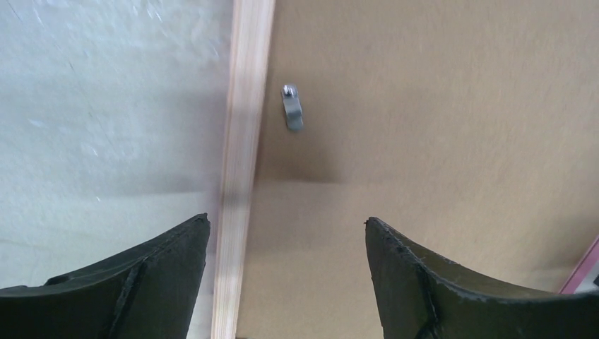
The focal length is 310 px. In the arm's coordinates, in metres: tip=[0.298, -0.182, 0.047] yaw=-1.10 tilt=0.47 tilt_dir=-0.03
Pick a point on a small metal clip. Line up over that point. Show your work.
Small metal clip: pixel (292, 105)
Spot straight below the gripper: (272, 191)
Gap right in the image ≈ 0.011 m
Gap up in the image ≈ 0.050 m
Image right, in the arm's axes = (cos(yaw), sin(yaw)) = (cos(-1.10), sin(-1.10)) = (0.454, -0.891)
Image up, in the arm's axes = (-sin(yaw), cos(yaw)) = (0.891, 0.454)
Move = gap right × image right + gap up × image up = 0.011 × (0.454, -0.891) + 0.050 × (0.891, 0.454) = (0.050, 0.013) m
Goal = tip + move = (0.298, -0.182) + (0.050, 0.013) = (0.348, -0.169) m
Length of the move = √(0.050² + 0.013²) = 0.052 m
Lined up before moving (within 0.02 m)? 0.052 ≥ 0.02, so no
